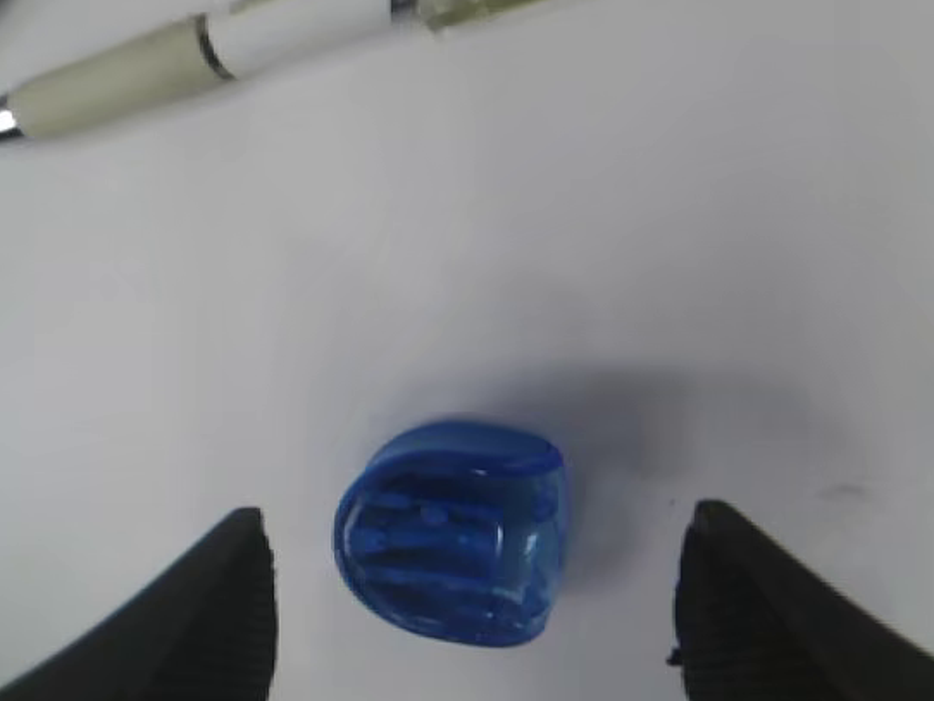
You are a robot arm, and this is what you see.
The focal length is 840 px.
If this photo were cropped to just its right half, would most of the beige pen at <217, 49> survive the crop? No.
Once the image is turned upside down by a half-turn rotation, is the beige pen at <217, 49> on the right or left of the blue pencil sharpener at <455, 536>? Right.
